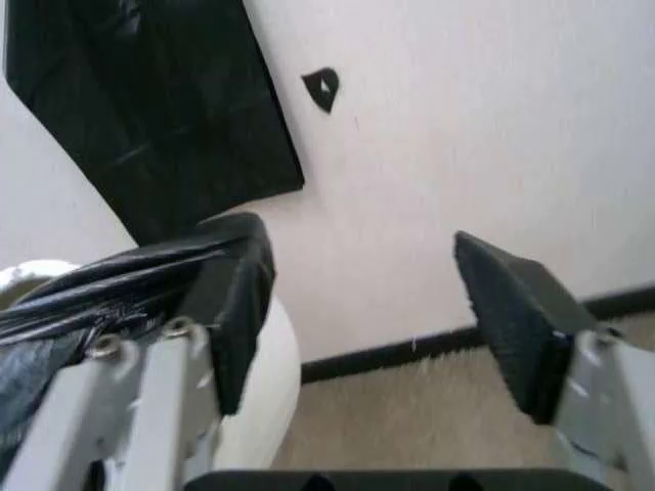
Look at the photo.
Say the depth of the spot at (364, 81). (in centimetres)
44.0 centimetres.
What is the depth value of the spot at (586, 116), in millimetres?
443 millimetres.
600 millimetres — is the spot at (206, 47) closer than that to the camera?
Yep.
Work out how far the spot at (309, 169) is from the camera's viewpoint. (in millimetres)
513 millimetres.
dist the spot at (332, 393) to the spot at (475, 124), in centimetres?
52.8 centimetres.
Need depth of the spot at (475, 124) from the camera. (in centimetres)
45.9 centimetres.
